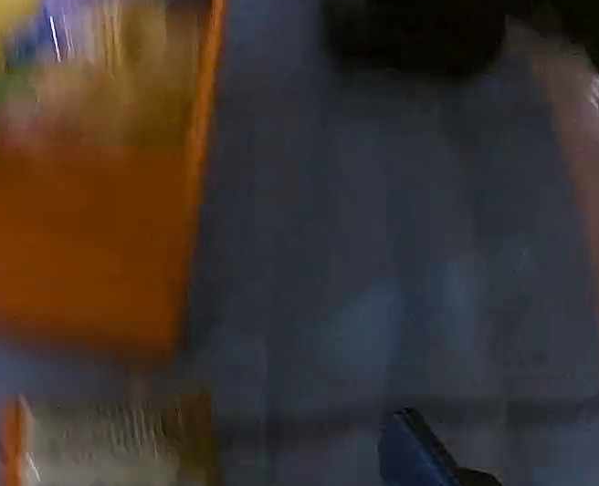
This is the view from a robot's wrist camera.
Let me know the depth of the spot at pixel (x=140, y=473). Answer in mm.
Around 174 millimeters.
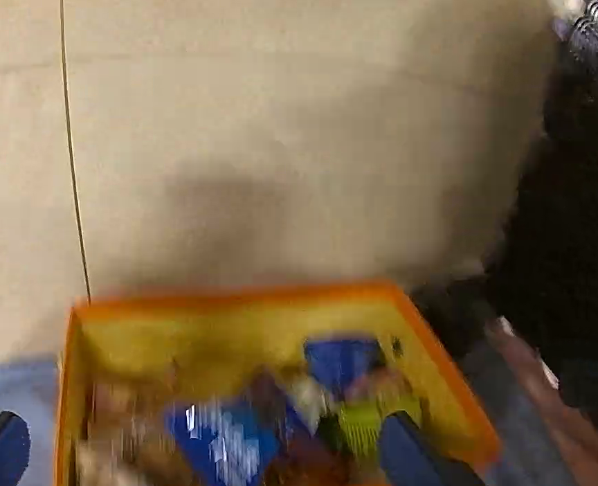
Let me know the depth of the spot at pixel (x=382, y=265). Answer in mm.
Around 520 millimeters.
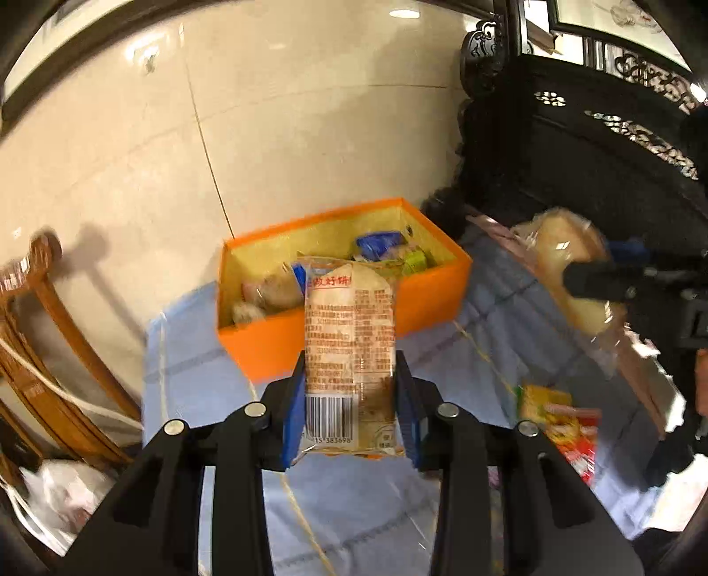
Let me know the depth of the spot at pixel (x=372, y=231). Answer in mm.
Around 523 millimeters.
